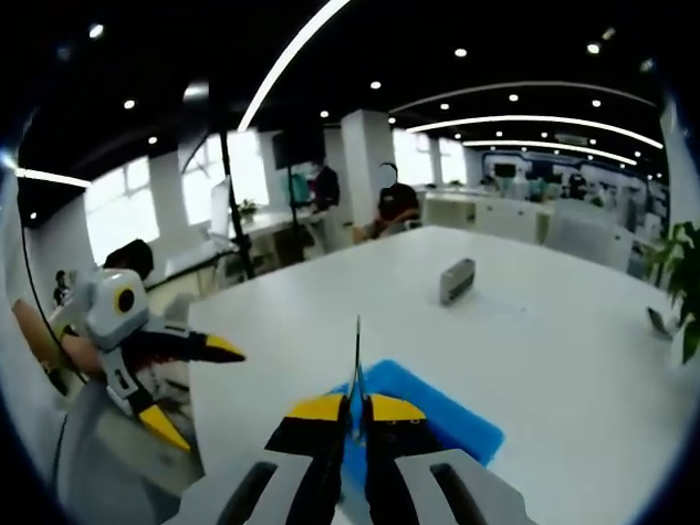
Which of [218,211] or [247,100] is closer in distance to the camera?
[218,211]

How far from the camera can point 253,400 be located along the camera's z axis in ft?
0.88

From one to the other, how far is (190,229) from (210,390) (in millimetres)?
3915

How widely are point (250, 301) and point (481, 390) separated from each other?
559mm

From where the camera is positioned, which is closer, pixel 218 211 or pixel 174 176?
pixel 218 211

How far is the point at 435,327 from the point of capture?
387 mm

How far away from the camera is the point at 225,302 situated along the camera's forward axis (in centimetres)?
58.4

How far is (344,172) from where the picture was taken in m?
4.45

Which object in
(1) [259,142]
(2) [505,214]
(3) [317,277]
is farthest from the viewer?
(1) [259,142]

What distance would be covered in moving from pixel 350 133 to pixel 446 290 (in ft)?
13.33

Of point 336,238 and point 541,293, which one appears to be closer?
point 541,293

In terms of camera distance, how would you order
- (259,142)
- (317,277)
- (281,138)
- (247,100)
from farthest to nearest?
(259,142) > (247,100) > (281,138) > (317,277)

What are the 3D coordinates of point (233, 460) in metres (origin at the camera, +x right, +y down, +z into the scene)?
(-0.137, 0.223, 0.171)

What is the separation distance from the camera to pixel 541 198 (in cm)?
352.7

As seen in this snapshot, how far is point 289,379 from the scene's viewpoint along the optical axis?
30.7cm

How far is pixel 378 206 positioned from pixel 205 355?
2.40 meters

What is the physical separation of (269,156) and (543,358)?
440.1 cm

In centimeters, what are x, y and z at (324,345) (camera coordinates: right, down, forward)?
(-4.4, 14.1, 38.0)

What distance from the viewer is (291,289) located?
620 millimetres

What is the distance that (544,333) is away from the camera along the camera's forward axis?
11.82 inches

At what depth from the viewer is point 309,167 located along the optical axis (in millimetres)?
2459

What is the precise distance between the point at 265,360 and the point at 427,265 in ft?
1.68

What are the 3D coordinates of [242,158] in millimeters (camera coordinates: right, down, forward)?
(-1844, -1830, 3473)
